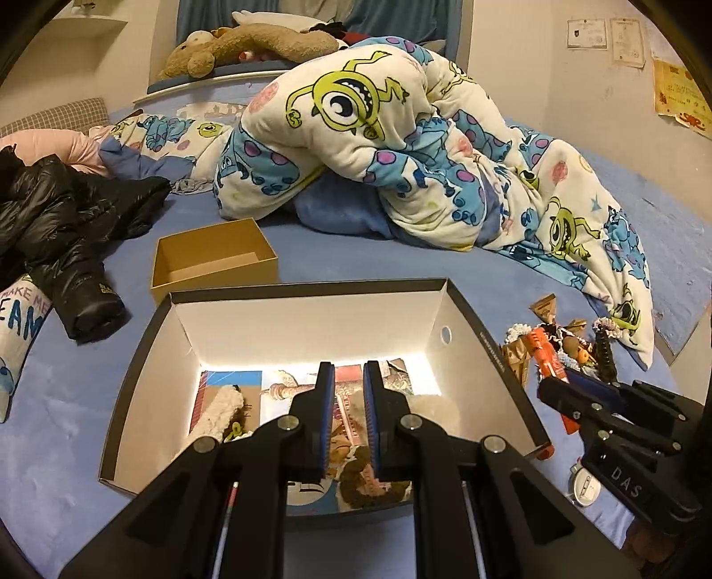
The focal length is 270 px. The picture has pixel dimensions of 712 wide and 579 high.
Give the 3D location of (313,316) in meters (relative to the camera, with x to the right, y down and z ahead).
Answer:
(-0.038, 0.020, 0.288)

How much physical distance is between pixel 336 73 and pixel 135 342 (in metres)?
0.571

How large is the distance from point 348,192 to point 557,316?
517mm

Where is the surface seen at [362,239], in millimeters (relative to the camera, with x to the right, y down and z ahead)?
(31, -133, 614)

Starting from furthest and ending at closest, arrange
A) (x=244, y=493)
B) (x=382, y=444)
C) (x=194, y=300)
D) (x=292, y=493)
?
(x=194, y=300)
(x=292, y=493)
(x=382, y=444)
(x=244, y=493)

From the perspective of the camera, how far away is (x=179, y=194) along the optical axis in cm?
85.1

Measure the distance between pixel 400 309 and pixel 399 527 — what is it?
23.0 cm

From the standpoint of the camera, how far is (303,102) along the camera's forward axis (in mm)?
385

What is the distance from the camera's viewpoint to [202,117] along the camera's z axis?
35.18 inches

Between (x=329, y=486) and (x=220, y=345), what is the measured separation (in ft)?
0.646

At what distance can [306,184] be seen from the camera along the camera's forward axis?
57.1 centimetres

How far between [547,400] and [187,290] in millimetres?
325

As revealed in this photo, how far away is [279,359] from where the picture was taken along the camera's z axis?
0.316 m

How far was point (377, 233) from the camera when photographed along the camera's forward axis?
64.6 centimetres

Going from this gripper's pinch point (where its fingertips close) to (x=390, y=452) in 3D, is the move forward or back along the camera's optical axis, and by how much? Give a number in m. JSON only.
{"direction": "back", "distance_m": 0.060}

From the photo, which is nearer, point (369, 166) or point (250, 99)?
point (369, 166)

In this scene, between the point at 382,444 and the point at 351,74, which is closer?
the point at 382,444

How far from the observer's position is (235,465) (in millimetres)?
61

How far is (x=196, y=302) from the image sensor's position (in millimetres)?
256

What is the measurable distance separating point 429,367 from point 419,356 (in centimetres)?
2.1

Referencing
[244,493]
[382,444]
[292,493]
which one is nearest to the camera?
[244,493]

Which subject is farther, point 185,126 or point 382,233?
point 185,126

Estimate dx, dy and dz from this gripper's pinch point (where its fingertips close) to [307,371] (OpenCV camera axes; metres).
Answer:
(-0.050, 0.053, 0.189)

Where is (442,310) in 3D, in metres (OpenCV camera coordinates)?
(0.107, 0.014, 0.301)

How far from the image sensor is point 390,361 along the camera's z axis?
333 millimetres

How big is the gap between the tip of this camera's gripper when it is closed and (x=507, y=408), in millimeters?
152

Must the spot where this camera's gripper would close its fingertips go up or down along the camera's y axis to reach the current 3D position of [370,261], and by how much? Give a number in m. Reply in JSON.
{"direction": "up", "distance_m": 0.109}
